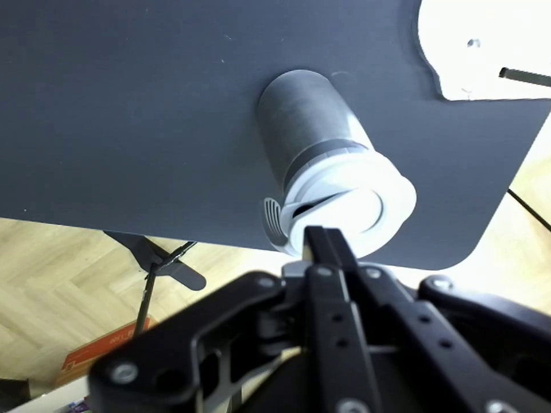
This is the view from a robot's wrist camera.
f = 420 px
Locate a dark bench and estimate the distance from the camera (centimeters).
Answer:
(68, 120), 47.7 centimetres
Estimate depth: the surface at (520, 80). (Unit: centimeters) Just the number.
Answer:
49.6
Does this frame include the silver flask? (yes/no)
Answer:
yes
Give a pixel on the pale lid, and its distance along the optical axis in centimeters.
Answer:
(365, 209), 29.4 centimetres
